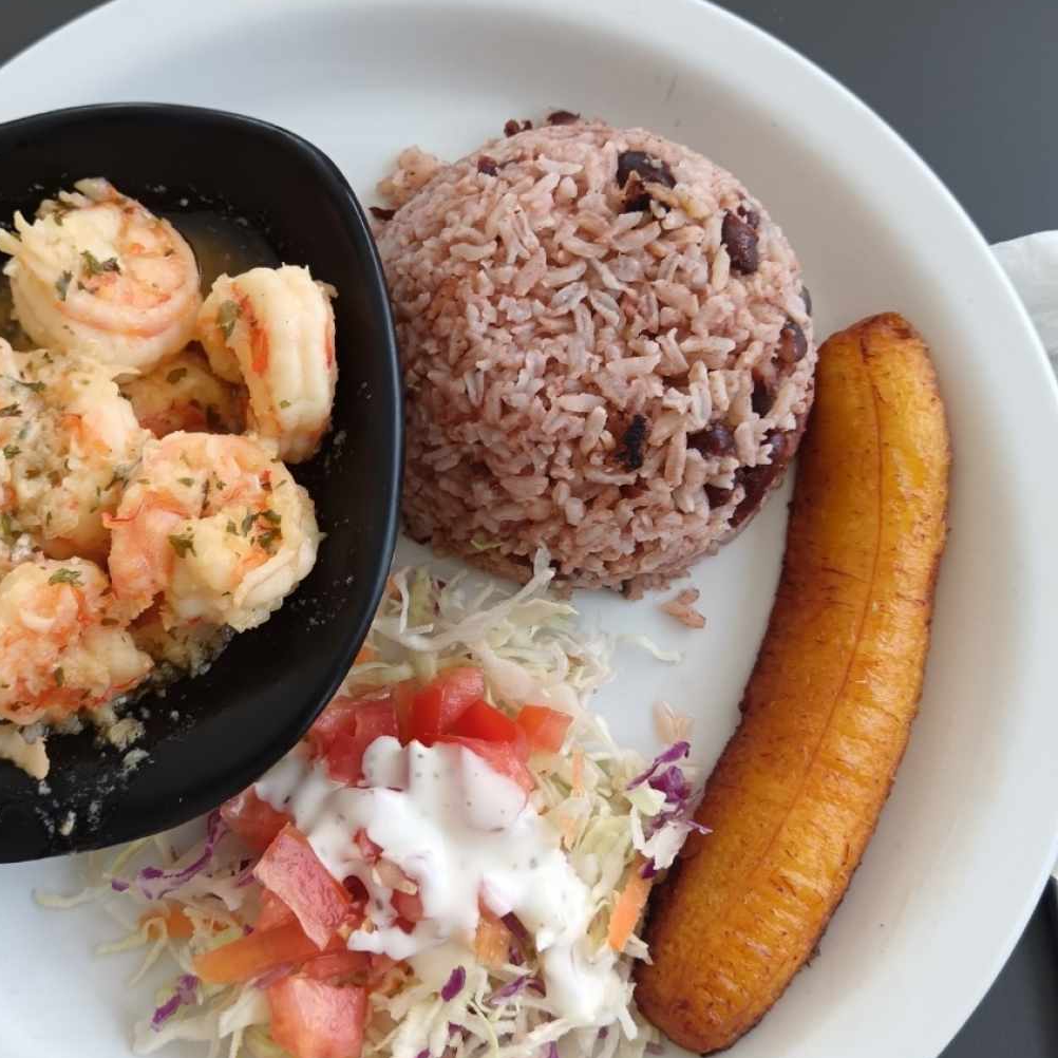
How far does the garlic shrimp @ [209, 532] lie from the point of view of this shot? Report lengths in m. 0.32 meters from the camera.
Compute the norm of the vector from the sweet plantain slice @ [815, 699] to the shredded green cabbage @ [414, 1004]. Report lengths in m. Estimated: 0.11 meters.
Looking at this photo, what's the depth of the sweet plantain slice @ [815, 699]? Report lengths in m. 0.37 meters.
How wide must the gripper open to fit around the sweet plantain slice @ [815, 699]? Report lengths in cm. Just about 3 centimeters.
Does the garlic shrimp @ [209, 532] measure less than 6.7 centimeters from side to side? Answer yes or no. yes
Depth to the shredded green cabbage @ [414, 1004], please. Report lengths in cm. Estimated at 36 centimeters.
